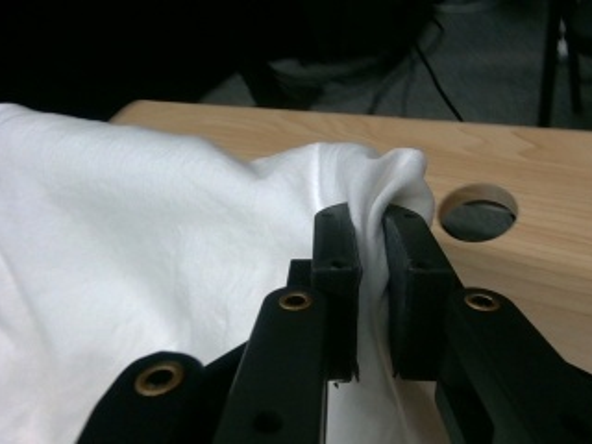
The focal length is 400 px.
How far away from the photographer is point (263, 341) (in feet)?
0.199

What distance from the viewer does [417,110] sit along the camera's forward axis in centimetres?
134.5

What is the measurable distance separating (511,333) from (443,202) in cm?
22.9

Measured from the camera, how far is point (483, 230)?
0.251 metres

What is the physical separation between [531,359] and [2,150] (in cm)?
30.8

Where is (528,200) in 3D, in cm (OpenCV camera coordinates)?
(14.8, -1.4, 24.6)

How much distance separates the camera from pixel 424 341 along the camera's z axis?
0.247 ft

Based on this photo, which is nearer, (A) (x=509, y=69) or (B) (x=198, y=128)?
(B) (x=198, y=128)

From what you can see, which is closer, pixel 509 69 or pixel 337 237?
pixel 337 237

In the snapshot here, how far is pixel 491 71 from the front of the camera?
1.334m

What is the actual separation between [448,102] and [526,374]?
138.7 cm

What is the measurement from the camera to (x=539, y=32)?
136.5 cm

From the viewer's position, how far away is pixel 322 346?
0.059 meters

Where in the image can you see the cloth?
(119, 230)

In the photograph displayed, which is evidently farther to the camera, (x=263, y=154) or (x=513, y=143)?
(x=263, y=154)

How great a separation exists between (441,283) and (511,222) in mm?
211

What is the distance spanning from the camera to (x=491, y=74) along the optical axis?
1.319m

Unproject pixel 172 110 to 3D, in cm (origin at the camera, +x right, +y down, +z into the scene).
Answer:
(-16.8, -15.5, 56.7)
